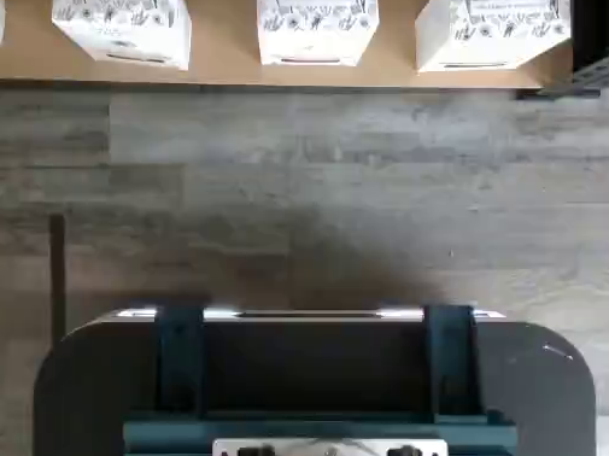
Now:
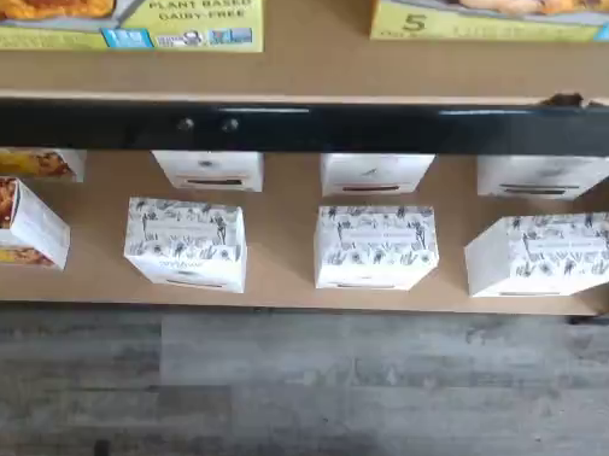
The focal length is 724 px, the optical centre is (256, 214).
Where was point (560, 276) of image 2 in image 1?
[500, 40]
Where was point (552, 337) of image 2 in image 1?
[499, 113]
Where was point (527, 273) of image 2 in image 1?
[466, 36]
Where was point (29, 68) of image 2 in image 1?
out of view
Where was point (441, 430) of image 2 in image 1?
[383, 202]
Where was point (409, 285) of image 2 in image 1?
[355, 59]
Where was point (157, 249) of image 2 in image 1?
[86, 13]
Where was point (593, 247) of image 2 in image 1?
[536, 8]
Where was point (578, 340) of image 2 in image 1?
[524, 117]
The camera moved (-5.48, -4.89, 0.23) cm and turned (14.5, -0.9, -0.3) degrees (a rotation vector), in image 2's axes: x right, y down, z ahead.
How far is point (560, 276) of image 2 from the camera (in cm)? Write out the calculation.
Match in image 1: (500, 40)
Lens distortion: small
Without the rotation = (500, 40) rotated by (-14.5, 0.9, 0.3) degrees = (506, 227)
Disparity in x = 506 - 560 = -54 px
Pixels from centre = 506 - 256 = 250 px
Depth = (focal length * move right - pixels from centre * move ahead) / disparity = (724 * (-5.48) - 250 * 0.23) / (-54) = (-3967.52 - 57.5) / (-54) = -4025.02 / (-54) = 74.5 cm
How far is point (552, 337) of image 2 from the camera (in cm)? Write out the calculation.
Match in image 1: (499, 113)
Lens distortion: small
Without the rotation = (499, 113) rotated by (-14.5, 0.9, 0.3) degrees = (511, 299)
Disparity in x = 511 - 552 = -41 px
Pixels from centre = 511 - 256 = 255 px
Depth = (focal length * move right - pixels from centre * move ahead) / disparity = (724 * (-5.48) - 255 * 0.23) / (-41) = (-3967.52 - 58.65) / (-41) = -4026.17 / (-41) = 98.2 cm
